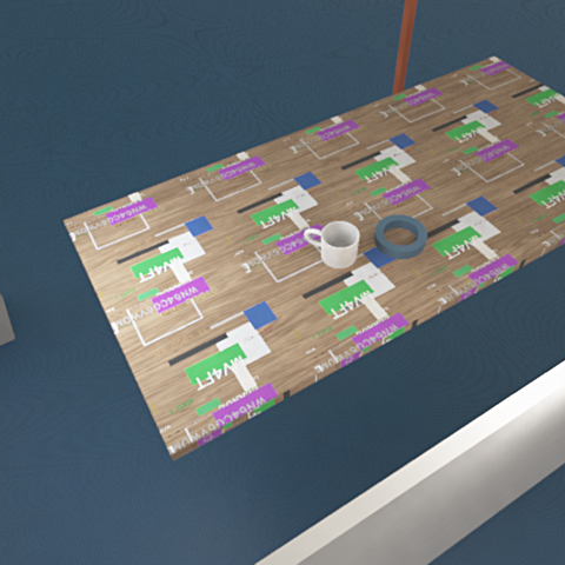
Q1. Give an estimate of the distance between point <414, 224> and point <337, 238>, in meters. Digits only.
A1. 0.174

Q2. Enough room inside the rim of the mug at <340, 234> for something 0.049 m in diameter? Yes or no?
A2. Yes

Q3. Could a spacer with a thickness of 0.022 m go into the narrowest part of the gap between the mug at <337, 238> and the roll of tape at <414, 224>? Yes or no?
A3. Yes

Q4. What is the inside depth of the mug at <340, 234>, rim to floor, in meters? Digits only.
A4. 0.059

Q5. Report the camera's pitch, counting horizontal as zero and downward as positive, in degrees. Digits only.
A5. 51

